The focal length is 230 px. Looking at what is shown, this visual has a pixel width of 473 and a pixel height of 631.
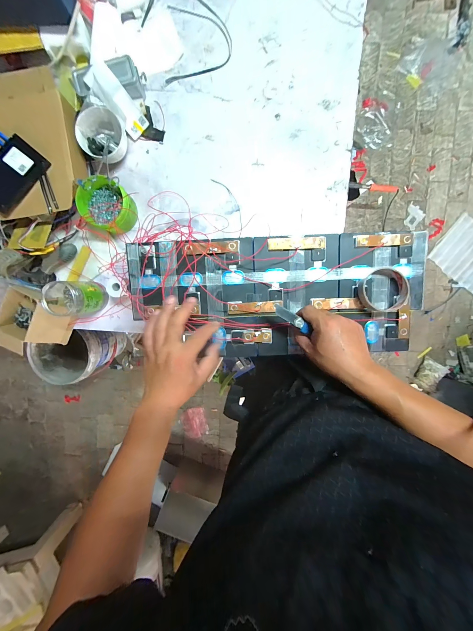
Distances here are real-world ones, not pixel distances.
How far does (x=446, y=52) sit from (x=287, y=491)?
2156 millimetres

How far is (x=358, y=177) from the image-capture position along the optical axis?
126.9 cm

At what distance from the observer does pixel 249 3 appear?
575 mm

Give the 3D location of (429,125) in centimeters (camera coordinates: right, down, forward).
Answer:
(105.4, -103.5, 125.6)

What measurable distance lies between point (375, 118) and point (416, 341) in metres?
1.275

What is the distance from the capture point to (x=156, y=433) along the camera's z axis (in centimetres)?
34.5

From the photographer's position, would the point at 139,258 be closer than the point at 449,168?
Yes

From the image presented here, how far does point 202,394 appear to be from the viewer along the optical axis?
1463mm

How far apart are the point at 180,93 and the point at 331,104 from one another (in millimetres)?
390

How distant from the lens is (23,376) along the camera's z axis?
1480mm

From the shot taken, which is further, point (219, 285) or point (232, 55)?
point (232, 55)

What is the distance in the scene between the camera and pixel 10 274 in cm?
57.5

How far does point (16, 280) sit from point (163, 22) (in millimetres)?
761

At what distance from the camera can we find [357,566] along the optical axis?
179 mm

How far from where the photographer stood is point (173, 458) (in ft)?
4.817

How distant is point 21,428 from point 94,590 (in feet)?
6.193

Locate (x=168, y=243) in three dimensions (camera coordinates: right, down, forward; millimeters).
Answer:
(-129, -136, 436)

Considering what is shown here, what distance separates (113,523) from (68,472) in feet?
5.536

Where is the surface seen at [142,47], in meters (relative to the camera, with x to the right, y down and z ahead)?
(-0.237, -0.672, 0.577)

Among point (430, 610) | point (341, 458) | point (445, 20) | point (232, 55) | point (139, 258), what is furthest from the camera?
point (445, 20)

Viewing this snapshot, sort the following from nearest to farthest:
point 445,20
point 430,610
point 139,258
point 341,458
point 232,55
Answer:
point 430,610 → point 341,458 → point 139,258 → point 232,55 → point 445,20

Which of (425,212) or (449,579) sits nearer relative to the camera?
(449,579)

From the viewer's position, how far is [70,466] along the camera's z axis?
150.1 centimetres
